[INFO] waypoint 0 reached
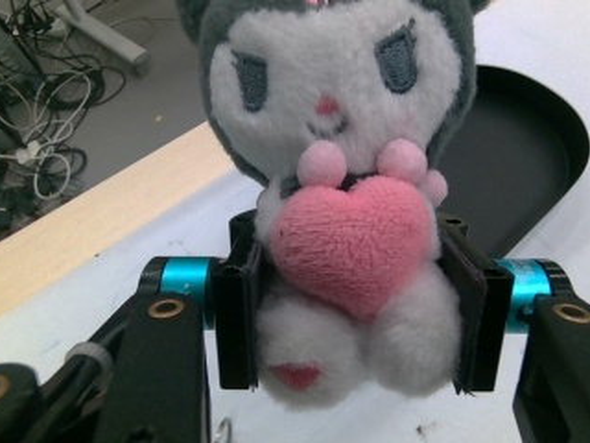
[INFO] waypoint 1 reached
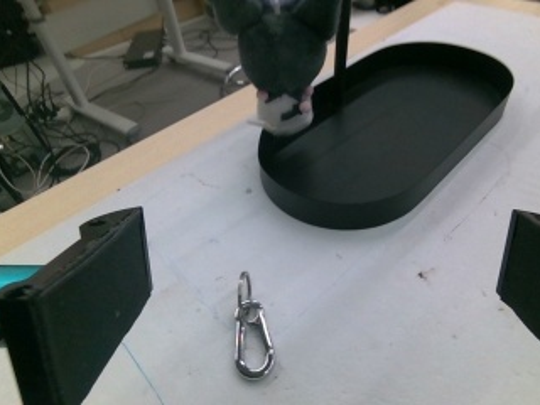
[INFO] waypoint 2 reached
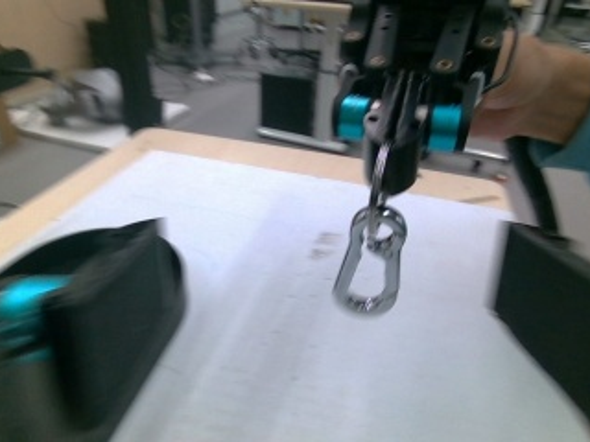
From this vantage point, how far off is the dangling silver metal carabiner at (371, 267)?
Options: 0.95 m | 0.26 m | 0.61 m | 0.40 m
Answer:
0.40 m
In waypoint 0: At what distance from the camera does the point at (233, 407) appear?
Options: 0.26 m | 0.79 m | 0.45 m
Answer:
0.26 m
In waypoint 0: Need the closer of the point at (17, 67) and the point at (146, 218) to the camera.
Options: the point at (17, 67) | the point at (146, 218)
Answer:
the point at (146, 218)
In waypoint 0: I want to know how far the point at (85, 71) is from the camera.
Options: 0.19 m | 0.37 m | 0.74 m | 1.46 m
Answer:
1.46 m
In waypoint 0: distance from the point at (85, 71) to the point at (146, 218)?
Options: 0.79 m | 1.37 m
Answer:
1.37 m
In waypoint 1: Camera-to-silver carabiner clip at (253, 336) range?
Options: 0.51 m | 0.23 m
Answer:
0.23 m
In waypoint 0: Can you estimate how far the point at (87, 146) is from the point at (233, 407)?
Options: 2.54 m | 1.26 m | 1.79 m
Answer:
1.26 m
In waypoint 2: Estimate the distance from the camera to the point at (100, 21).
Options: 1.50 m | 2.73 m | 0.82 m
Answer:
2.73 m
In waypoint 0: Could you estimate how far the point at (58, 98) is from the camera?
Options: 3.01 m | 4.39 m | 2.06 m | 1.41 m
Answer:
1.41 m
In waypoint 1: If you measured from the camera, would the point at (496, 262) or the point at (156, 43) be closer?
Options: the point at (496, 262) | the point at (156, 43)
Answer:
the point at (496, 262)
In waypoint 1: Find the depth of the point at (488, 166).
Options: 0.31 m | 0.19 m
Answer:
0.31 m
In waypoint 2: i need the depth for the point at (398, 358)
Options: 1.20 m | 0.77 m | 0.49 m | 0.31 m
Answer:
0.31 m
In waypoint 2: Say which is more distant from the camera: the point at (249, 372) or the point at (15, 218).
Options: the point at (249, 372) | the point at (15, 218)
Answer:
the point at (15, 218)
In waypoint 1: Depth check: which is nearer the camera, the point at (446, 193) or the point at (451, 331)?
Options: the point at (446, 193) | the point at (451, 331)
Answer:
the point at (451, 331)
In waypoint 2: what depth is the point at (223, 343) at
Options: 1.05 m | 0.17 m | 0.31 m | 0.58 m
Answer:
0.31 m
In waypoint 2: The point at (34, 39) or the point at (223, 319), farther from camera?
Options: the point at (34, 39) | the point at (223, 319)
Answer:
the point at (34, 39)
